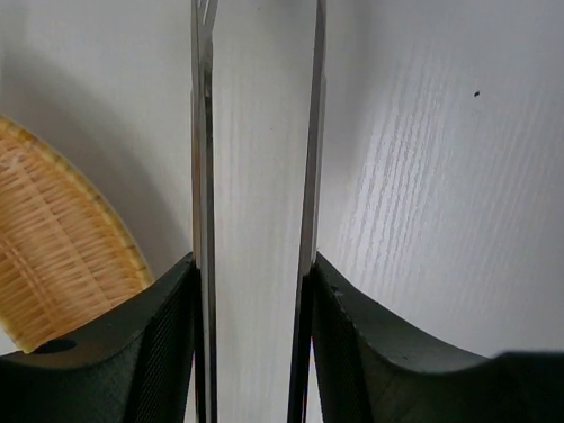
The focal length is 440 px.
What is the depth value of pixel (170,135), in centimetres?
22.6 cm
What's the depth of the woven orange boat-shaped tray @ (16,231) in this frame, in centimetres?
24.8 cm
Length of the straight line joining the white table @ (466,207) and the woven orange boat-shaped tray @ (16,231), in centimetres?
24.7 cm
